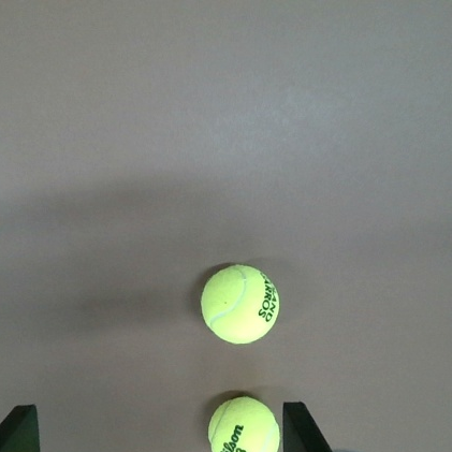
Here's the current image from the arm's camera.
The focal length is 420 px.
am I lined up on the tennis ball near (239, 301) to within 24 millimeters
No
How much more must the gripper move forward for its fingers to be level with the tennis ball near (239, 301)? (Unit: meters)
0.174 meters
